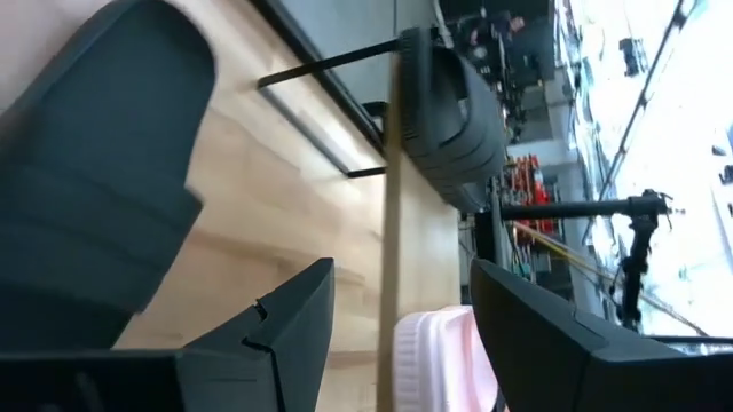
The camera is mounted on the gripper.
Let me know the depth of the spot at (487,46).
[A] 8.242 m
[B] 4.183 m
B
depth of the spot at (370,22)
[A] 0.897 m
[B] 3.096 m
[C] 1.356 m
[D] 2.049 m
B
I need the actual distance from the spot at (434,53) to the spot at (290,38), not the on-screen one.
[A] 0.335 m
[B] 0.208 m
B
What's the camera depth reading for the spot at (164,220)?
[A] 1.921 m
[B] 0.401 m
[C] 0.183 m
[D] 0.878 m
C
